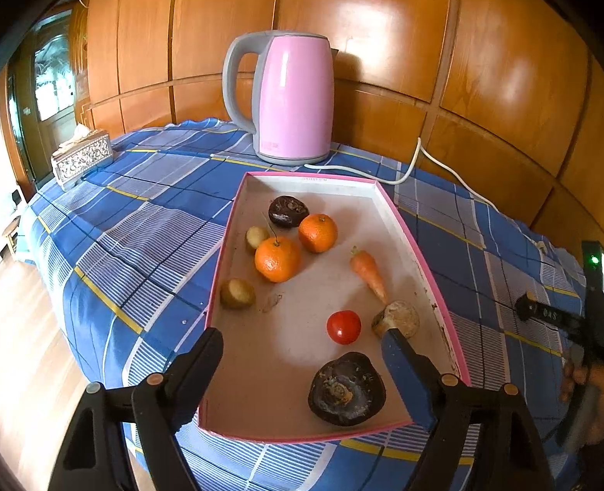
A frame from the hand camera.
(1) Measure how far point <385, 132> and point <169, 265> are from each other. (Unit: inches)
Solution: Approx. 19.3 in
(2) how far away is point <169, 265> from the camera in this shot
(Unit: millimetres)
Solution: Approx. 211 mm
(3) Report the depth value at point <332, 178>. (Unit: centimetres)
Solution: Approx. 31.5 cm
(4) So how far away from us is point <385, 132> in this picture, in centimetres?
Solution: Approx. 46.8 cm
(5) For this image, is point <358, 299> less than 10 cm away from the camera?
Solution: No
